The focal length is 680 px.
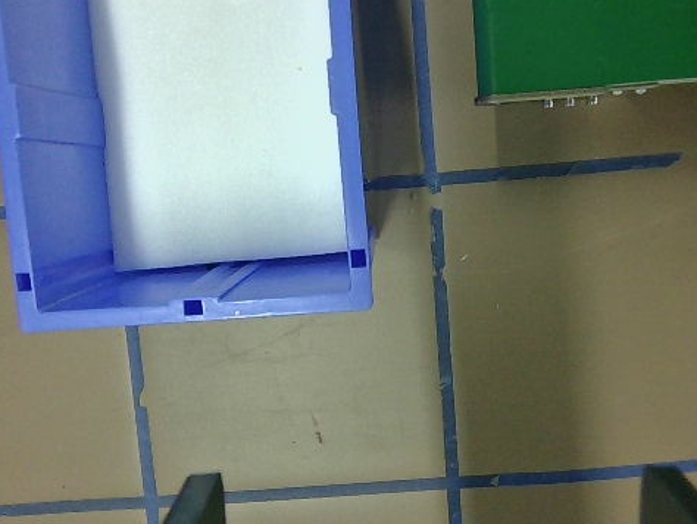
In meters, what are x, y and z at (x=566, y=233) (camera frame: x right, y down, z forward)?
(0.162, -0.021, 0.498)

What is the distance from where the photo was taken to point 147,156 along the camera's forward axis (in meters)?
0.478

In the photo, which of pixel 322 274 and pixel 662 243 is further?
pixel 662 243

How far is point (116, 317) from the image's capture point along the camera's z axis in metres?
0.387

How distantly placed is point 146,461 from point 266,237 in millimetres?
213

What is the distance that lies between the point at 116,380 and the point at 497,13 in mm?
388

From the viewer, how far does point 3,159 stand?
0.381 meters

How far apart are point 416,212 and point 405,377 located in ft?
0.416

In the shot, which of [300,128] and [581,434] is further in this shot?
[581,434]

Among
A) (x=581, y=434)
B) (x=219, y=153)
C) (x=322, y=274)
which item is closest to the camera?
(x=322, y=274)

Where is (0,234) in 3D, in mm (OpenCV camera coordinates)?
(-265, -21, 530)

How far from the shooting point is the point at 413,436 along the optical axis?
528 mm

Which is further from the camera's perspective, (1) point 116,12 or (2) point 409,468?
(2) point 409,468

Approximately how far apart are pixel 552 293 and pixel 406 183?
13.7 cm

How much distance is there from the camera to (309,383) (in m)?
0.529

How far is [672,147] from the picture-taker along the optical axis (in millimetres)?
483

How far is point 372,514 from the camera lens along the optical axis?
540mm

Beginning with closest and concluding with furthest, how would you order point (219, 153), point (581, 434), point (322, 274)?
point (322, 274)
point (219, 153)
point (581, 434)

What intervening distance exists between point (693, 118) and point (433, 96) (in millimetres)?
188

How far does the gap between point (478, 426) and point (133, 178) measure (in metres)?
0.314

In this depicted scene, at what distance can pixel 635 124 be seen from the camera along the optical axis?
0.483m

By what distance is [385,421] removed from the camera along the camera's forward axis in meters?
0.529

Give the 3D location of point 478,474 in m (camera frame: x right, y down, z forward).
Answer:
(0.101, 0.165, 0.529)
